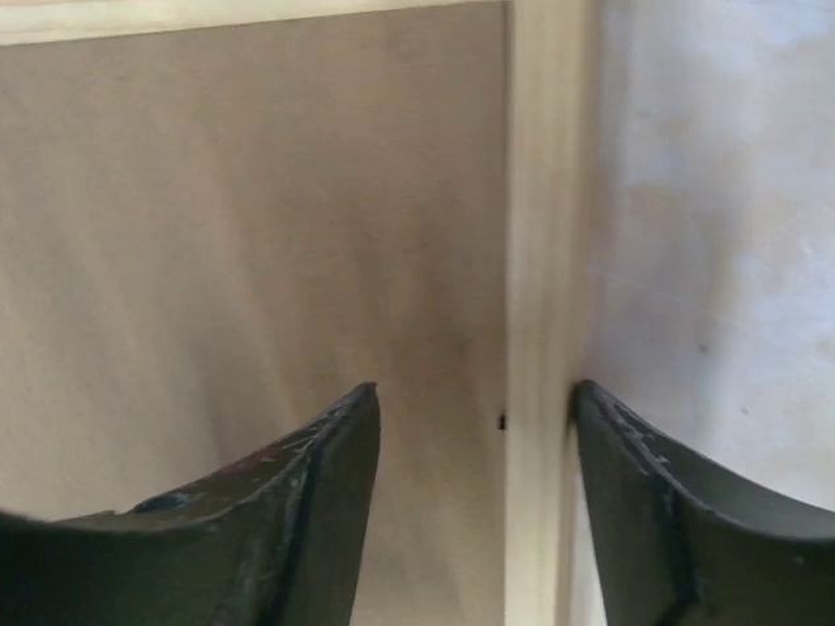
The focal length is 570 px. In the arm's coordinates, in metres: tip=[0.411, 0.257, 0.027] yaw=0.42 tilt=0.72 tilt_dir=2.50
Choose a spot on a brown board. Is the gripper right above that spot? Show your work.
Brown board: at (222, 188)
Where the gripper would land: (493, 381)
Gap right in the image ≈ -0.090 m
Gap up in the image ≈ 0.051 m
Image right, in the arm's axes = (cos(yaw), sin(yaw)) = (cos(0.42), sin(0.42)) = (0.913, 0.408)
Image up, in the arm's axes = (-sin(yaw), cos(yaw)) = (-0.408, 0.913)
Move = gap right × image right + gap up × image up = -0.090 × (0.913, 0.408) + 0.051 × (-0.408, 0.913) = (-0.103, 0.010) m
New position = tip + move = (0.411, 0.257) + (-0.103, 0.010) = (0.308, 0.267) m
Length of the move = √((-0.103)² + 0.010²) = 0.103 m
Lined up (within 0.02 m)? 0.103 ≥ 0.02, so no
